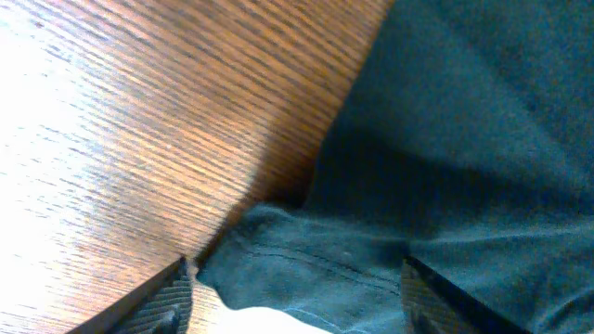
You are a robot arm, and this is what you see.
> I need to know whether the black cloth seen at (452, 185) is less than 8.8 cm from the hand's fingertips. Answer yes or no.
yes
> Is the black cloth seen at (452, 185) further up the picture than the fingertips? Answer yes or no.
yes
